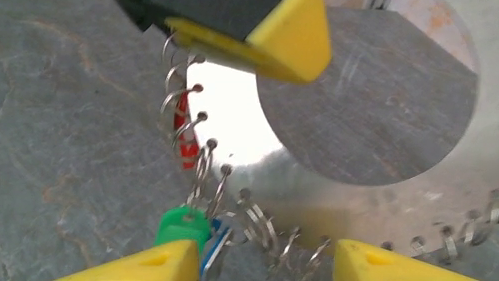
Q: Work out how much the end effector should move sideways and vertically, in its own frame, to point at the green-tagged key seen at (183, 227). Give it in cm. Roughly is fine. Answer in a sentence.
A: It's 3 cm to the left and 3 cm down in the gripper's frame.
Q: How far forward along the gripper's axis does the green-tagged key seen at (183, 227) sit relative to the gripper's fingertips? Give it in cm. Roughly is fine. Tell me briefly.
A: 4 cm along the approach axis.
